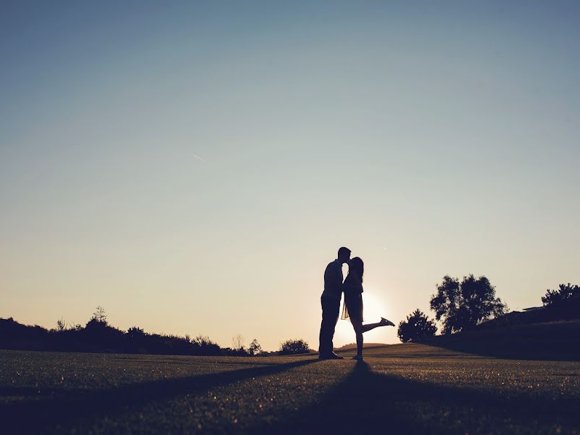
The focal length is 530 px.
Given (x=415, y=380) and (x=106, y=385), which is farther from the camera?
(x=415, y=380)

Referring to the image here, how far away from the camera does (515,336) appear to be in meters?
27.1

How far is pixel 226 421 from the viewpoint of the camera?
3.09m

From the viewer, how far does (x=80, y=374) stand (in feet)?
18.8

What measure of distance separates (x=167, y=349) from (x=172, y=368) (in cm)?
1619

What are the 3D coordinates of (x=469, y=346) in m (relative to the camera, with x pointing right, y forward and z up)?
(8.88, 26.02, -6.37)

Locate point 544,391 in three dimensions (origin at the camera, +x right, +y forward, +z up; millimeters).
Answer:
(2358, 4865, -1612)

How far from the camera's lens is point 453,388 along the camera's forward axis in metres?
4.97

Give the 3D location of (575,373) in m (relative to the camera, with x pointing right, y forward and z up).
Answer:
(4.34, 7.97, -2.37)

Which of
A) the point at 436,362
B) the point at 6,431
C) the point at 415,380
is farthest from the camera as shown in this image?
the point at 436,362

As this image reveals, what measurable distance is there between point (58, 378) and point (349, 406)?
309cm

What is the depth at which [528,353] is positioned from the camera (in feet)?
67.1

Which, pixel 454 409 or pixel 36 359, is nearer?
pixel 454 409

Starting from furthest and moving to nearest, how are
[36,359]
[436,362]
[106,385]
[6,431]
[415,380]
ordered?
[436,362] → [36,359] → [415,380] → [106,385] → [6,431]

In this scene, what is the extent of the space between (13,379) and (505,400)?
440 cm

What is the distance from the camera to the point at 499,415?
3.49 metres

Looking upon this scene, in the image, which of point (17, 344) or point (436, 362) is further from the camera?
point (17, 344)

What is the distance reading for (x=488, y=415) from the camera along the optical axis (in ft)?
11.4

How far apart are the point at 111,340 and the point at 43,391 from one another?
19.0 m

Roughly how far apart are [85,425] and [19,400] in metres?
1.22

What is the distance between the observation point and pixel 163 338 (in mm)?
24323

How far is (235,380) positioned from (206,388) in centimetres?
99

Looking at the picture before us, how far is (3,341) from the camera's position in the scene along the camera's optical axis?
19.6m
